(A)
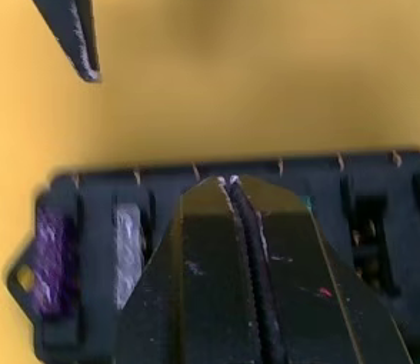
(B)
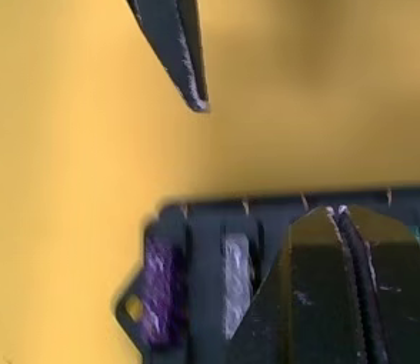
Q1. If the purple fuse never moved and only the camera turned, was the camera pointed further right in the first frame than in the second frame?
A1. yes

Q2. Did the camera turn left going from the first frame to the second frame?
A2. yes

